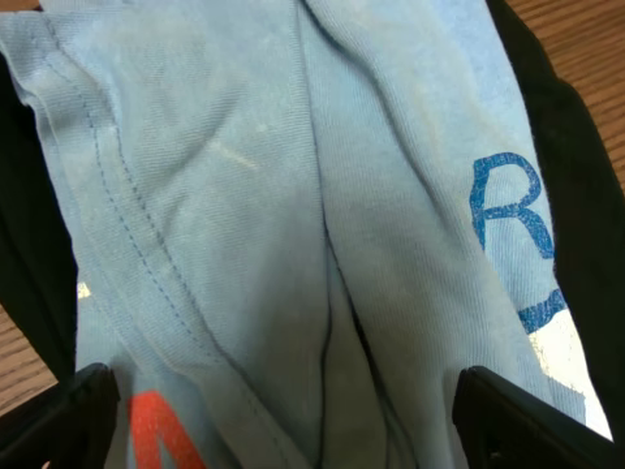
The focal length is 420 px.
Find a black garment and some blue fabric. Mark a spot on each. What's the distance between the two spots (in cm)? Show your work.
Black garment: pixel (16, 229), depth ≈ 10.4 cm
Blue fabric: pixel (287, 141), depth ≈ 11.3 cm
Offset across the image ≈ 7.1 cm
Depth offset = 11.3 - 10.4 = 0.9 cm
Straight-line distance = √(offset across the image² + depth offset²) = √(7.1² + 0.9²) = 7.2 cm
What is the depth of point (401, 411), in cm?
10.2
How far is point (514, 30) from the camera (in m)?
0.162
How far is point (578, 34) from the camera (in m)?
0.176
